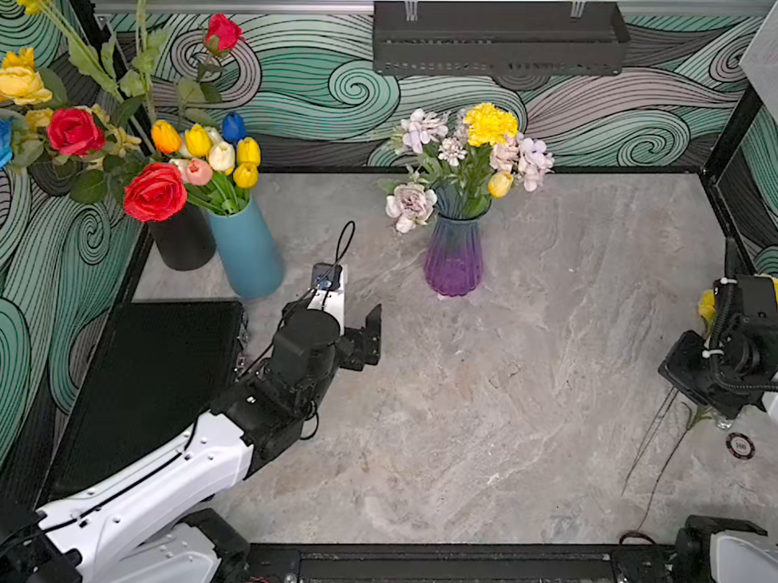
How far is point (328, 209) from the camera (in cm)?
119.6
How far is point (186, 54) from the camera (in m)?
1.069
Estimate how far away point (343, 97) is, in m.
1.149
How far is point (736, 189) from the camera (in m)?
1.205
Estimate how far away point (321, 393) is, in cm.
66.7
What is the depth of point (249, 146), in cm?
84.1
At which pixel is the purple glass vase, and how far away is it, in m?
(452, 271), 0.991 m
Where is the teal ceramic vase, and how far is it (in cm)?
(251, 255), 95.1 cm
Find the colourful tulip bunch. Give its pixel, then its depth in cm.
(219, 165), 77.2 cm
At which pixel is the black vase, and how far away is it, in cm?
(191, 242), 104.4 cm
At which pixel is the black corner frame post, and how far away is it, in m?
(725, 146), 1.214 m
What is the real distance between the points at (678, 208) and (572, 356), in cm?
43.4
